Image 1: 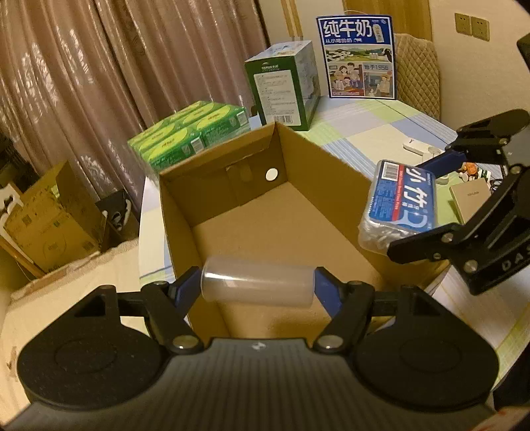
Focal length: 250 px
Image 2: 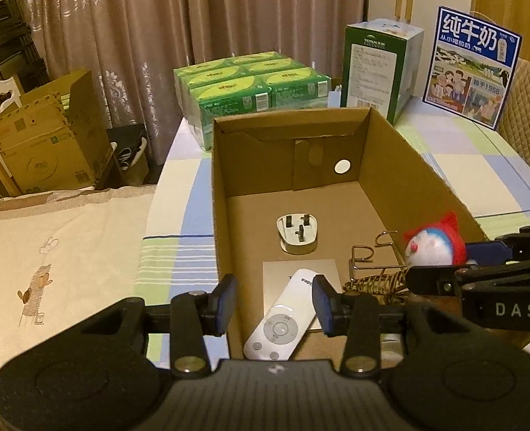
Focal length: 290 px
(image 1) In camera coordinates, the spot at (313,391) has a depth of 4 cm.
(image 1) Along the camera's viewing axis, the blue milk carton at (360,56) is 59 cm out.
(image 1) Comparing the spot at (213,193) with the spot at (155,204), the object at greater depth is the spot at (155,204).
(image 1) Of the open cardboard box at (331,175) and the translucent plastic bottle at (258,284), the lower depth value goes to the translucent plastic bottle.
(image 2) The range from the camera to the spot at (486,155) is 49 cm.
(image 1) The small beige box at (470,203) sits 29 cm from the camera.
